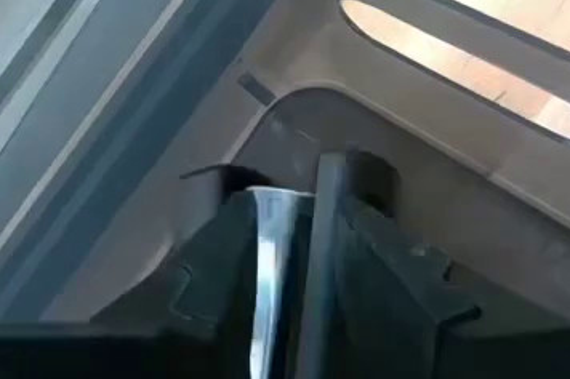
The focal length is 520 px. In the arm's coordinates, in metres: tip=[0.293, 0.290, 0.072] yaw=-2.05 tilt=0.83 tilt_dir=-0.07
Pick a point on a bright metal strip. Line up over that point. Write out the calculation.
Bright metal strip: pixel (269, 274)
Going straight down, the gripper lands at: (295, 215)
Error right in the image: about 0.000 m
Error up in the image: about -0.013 m
Image right, in the arm's axes = (cos(yaw), sin(yaw)) = (cos(-2.05), sin(-2.05)) = (-0.461, -0.887)
Image up, in the arm's axes = (-sin(yaw), cos(yaw)) = (0.887, -0.461)
Move = error right * image right + error up * image up = 0.000 * (-0.461, -0.887) + (-0.013) * (0.887, -0.461) = (-0.012, 0.006) m
New position = tip + move = (0.293, 0.290) + (-0.012, 0.006) = (0.281, 0.296) m
Length of the move = sqrt((-0.012)^2 + 0.006^2) = 0.013 m
Lined up before the move (within 0.02 m)? 0.013 < 0.02, so yes
